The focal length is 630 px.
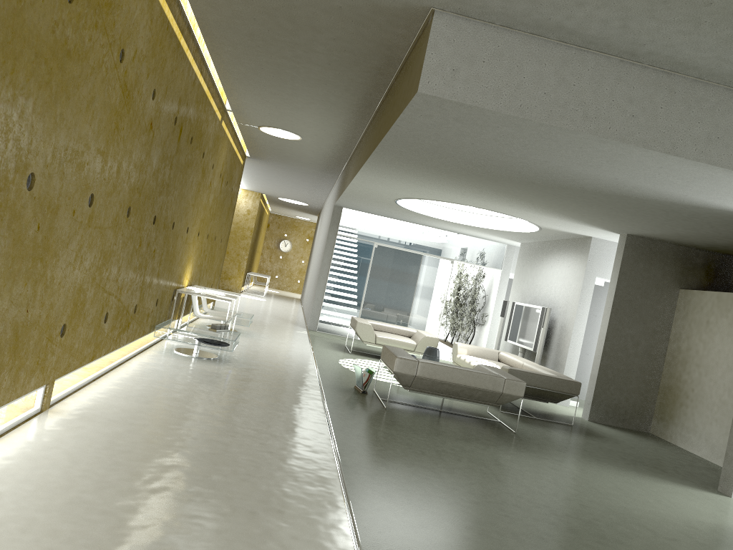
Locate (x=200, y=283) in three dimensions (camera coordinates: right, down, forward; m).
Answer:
(-2.77, 0.14, 10.60)

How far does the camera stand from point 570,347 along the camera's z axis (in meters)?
10.0

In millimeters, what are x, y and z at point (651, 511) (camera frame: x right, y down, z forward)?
(2228, 1848, 4959)

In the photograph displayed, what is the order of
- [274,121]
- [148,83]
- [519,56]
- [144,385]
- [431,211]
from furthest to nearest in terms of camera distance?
1. [431,211]
2. [274,121]
3. [144,385]
4. [148,83]
5. [519,56]

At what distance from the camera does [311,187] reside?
644 inches

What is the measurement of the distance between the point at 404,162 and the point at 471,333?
8.51m

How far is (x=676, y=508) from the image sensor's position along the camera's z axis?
523 cm

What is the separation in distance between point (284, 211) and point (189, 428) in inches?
863

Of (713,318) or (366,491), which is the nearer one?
(366,491)

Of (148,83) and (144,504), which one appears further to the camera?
(148,83)

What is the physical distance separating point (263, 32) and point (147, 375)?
334cm

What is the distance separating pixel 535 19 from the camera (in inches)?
172

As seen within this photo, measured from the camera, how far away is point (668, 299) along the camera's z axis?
907 cm

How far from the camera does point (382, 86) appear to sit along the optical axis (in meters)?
6.58

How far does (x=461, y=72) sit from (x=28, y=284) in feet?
10.3

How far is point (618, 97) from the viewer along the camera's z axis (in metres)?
4.71

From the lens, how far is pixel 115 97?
434 centimetres

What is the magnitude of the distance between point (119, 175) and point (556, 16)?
3.34m

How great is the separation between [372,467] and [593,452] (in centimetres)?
329

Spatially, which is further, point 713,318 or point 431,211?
point 431,211

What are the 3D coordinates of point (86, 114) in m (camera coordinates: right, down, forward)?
(-1.71, -0.98, 3.88)

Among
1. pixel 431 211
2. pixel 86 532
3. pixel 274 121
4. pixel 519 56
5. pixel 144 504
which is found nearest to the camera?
pixel 86 532

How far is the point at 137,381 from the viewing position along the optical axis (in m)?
5.66
